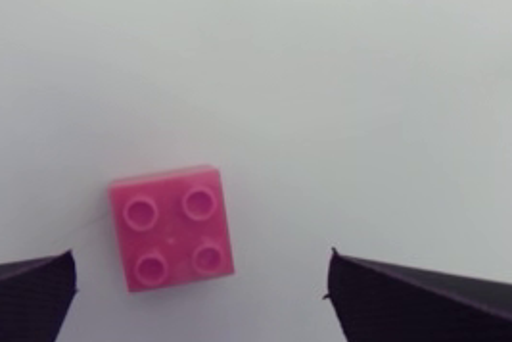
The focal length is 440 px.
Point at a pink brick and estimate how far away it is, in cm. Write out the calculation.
Position in the image: (169, 210)
Endpoints: (162, 174), (181, 284)
Span in the image = √((181 − 162)² + (284 − 174)²) = 112 px
True span ≈ 3.2 cm
Distance = focal length × true span ÷ span in the image = 440 × 3.2 ÷ 112 = 12.6 cm
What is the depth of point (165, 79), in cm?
13.5
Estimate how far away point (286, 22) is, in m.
0.140
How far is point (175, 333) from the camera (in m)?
0.141
